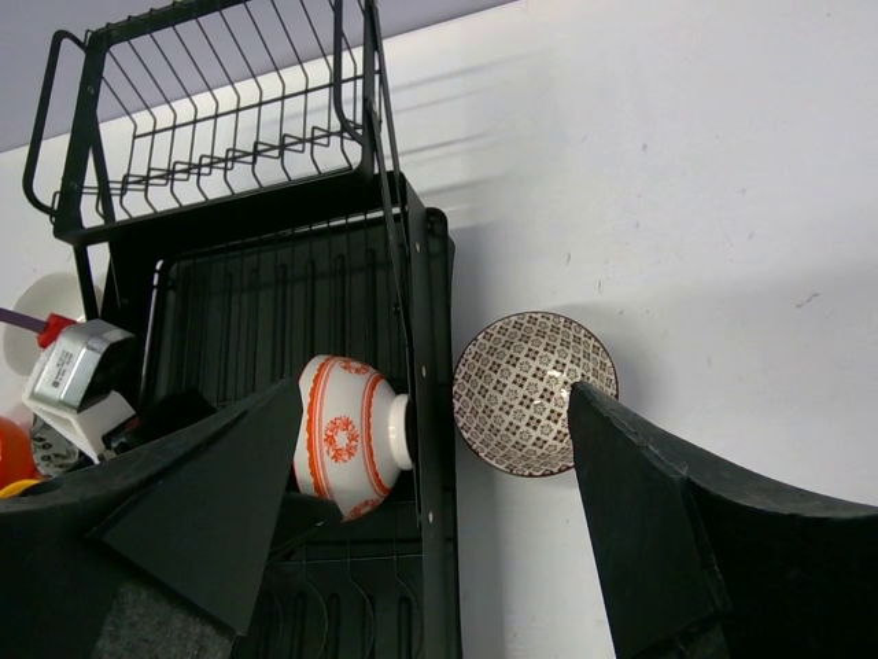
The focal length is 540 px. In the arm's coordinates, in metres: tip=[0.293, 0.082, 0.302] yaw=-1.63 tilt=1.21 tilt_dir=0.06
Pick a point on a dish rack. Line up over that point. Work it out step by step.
Dish rack: at (269, 236)
Going straight down, the gripper lands at: (551, 457)
Gap right in the picture ≈ -0.254 m
Gap up in the picture ≈ 0.207 m
Picture right, in the arm's axes = (cos(yaw), sin(yaw)) = (cos(-1.63), sin(-1.63)) = (-0.059, -0.998)
Picture up, in the arm's axes = (-sin(yaw), cos(yaw)) = (0.998, -0.059)
Move = gap right × picture right + gap up × picture up = -0.254 × (-0.059, -0.998) + 0.207 × (0.998, -0.059) = (0.222, 0.241) m
Goal = tip + move = (0.293, 0.082) + (0.222, 0.241) = (0.515, 0.323) m
Distance to move = √(0.222² + 0.241²) = 0.328 m
Lined up already (within 0.02 m)? 0.328 ≥ 0.02, so no
